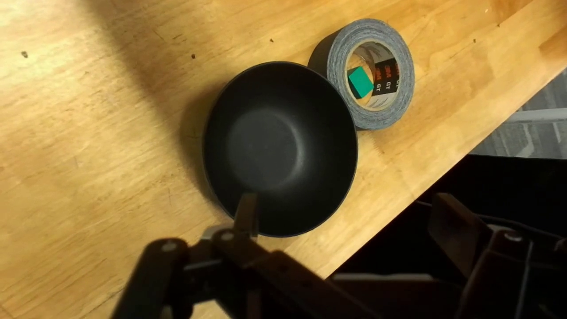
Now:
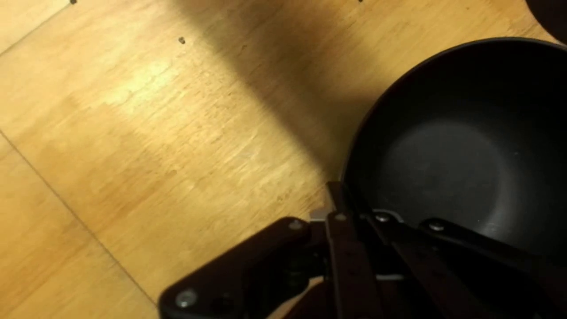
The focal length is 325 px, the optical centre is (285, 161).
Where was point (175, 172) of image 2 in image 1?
[3, 168]
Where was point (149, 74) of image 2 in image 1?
out of view
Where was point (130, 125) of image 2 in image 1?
out of view
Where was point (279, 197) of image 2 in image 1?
[99, 198]
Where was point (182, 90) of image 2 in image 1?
[19, 99]
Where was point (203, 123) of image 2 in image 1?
[37, 131]
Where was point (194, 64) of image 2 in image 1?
[34, 78]
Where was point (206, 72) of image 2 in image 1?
[46, 88]
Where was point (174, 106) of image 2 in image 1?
[8, 112]
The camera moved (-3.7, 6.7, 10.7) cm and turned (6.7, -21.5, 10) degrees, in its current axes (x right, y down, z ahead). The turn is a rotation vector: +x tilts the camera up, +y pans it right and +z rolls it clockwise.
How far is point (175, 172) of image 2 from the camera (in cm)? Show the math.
Same point in image 1: (3, 168)
Lens distortion: small
Without the rotation = (3, 168) rotated by (-6.7, 21.5, -10) degrees = (174, 232)
Shift in y = 232 - 172 = 60 px
Pixels from centre = 232 - 161 = 71 px
Depth = (focal length × move down - pixels from centre × move ahead) / shift = (325 × 6.7 - 71 × 10.7) / 60 = (2177.5 - 759.7) / 60 = 1417.8 / 60 = 23.6 cm
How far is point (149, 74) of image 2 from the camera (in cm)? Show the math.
Same point in image 1: out of view, so can't triangulate
Depth ≈ 24.3 cm
